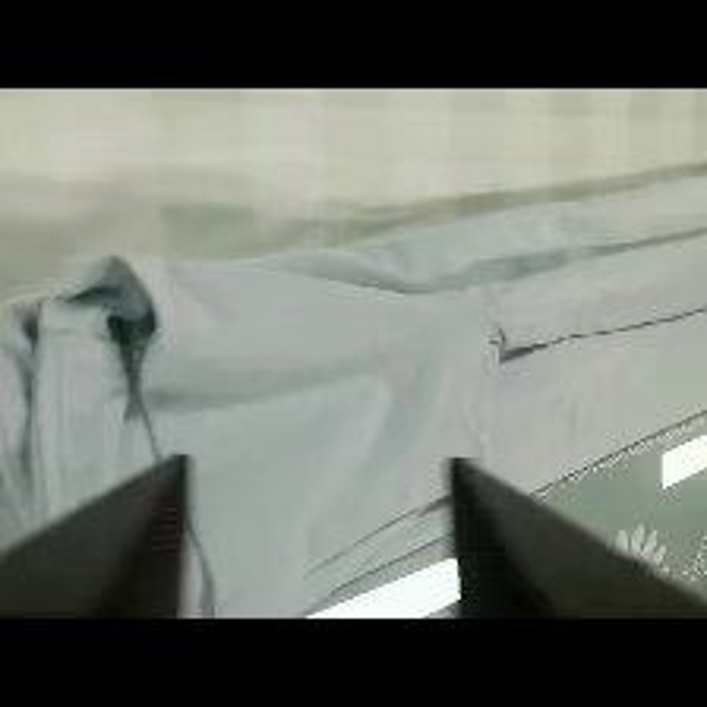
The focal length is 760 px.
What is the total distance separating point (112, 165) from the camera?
271mm

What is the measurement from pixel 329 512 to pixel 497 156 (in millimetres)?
202

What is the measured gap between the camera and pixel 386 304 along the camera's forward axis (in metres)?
0.356

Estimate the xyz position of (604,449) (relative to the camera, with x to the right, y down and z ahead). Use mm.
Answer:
(176, 54, 484)

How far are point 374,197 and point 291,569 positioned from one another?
0.565 feet

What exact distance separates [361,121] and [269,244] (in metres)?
0.073

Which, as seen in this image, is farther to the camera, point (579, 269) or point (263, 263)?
point (579, 269)

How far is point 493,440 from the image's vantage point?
1.361ft

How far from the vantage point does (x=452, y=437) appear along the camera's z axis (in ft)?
1.292

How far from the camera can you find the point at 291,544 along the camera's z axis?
33.7 centimetres

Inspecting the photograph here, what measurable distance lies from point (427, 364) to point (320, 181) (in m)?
0.107

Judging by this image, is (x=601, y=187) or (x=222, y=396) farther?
(x=601, y=187)

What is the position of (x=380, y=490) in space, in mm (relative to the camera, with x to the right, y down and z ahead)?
(25, 60, 367)

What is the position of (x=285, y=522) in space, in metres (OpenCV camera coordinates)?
(-0.019, 0.069, 0.333)

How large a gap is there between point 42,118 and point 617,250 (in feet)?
1.142

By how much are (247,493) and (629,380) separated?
291 millimetres

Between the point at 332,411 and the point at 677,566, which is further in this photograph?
the point at 677,566

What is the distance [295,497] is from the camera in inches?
13.20

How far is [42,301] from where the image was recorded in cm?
26.1

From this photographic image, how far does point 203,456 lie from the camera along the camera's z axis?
0.998 ft

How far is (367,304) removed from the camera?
34.9cm
